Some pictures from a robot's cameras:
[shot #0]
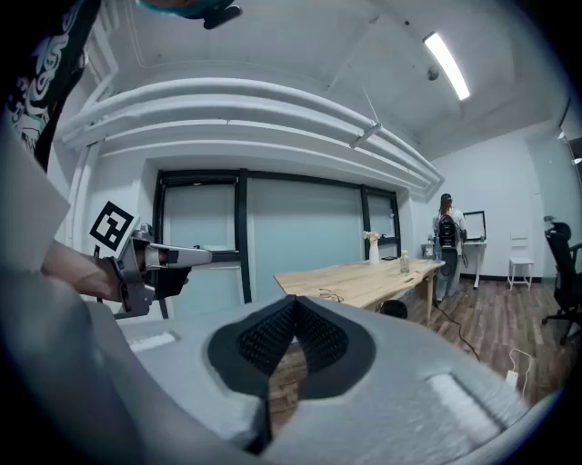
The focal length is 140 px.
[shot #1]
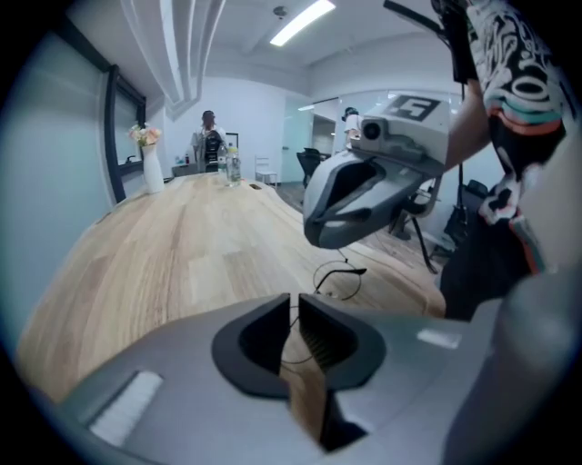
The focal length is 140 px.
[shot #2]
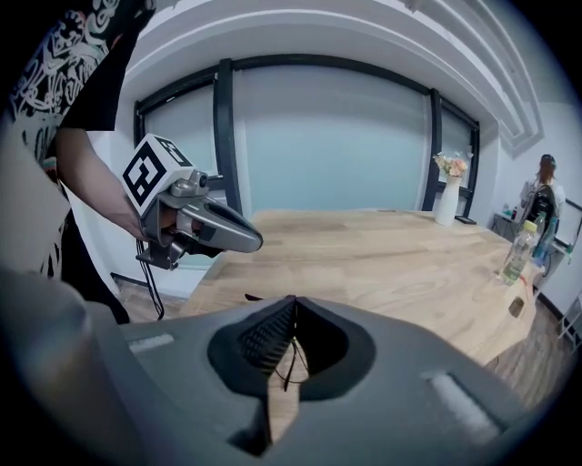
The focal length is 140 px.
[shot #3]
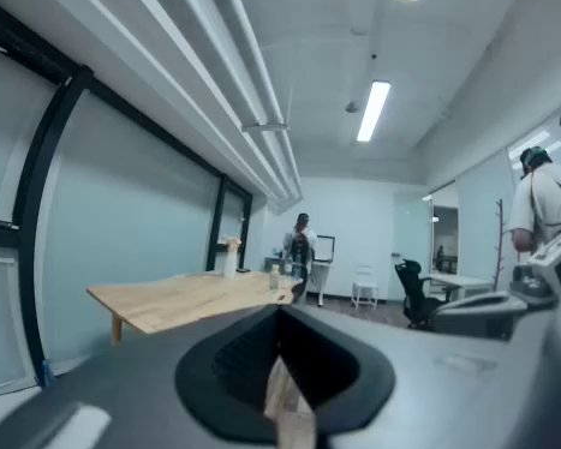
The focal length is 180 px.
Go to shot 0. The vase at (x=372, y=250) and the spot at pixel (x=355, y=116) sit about 1.22 meters from each other.
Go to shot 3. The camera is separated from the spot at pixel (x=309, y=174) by 4.10 meters.
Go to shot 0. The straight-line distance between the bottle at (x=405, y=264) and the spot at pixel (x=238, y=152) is 1.60 meters.
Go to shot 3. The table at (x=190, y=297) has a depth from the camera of 0.80 meters.
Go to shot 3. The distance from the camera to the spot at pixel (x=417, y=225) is 3.39 meters.
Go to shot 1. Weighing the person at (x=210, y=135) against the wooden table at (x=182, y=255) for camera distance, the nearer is the wooden table.
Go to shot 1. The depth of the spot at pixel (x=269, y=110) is 2.66 meters.
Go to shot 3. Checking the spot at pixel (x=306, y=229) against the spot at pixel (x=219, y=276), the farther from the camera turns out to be the spot at pixel (x=306, y=229).
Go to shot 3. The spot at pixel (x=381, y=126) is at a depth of 3.06 meters.
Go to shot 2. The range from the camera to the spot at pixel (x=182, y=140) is 0.79 meters.
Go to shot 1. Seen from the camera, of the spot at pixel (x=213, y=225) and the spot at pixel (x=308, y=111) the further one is the spot at pixel (x=308, y=111).
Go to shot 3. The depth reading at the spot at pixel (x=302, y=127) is 3.49 meters.
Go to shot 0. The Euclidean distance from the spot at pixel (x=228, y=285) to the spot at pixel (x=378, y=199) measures 2.60 meters.
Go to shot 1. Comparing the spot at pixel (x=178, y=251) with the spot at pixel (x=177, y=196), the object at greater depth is the spot at pixel (x=177, y=196).
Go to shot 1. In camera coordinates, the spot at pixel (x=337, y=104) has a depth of 2.69 meters.
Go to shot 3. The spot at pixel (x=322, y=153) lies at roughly 4.13 meters from the camera.
